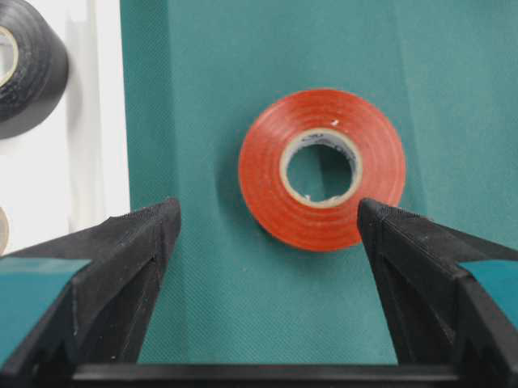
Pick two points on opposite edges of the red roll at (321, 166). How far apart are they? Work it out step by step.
True size ≈ 7.3 cm
Edges: (263, 226), (377, 109)
Apparent size = √((377 − 263)² + (226 − 109)²) = 163 px
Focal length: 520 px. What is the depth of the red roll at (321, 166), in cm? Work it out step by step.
Depth = focal length × true size ÷ apparent size = 520 × 7.3 ÷ 163 = 23.3 cm
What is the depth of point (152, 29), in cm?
26.5
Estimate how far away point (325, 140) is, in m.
0.240
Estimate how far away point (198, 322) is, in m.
0.236
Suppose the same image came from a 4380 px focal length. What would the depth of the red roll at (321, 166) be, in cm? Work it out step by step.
Depth = focal length × true size ÷ apparent size = 4380 × 7.3 ÷ 163 = 196.2 cm
